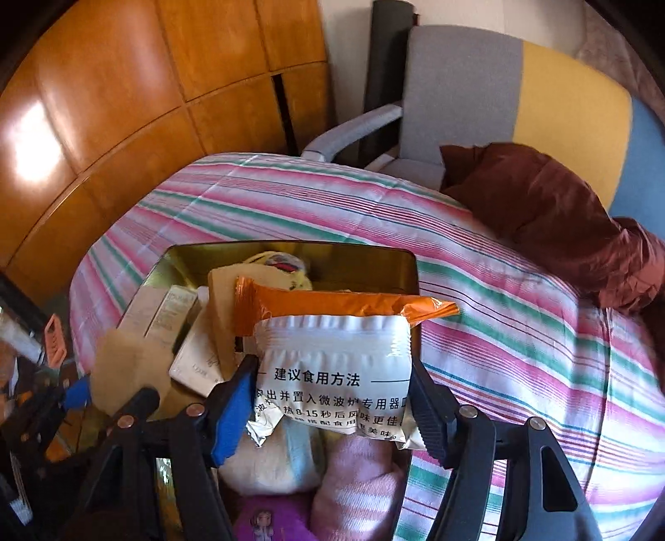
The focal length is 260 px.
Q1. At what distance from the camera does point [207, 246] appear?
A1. About 239 mm.

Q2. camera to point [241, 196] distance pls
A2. About 401 mm.

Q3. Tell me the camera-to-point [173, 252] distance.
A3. About 245 mm.

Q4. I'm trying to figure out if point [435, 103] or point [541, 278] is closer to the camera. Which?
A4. Point [541, 278].

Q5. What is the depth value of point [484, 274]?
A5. About 236 mm.

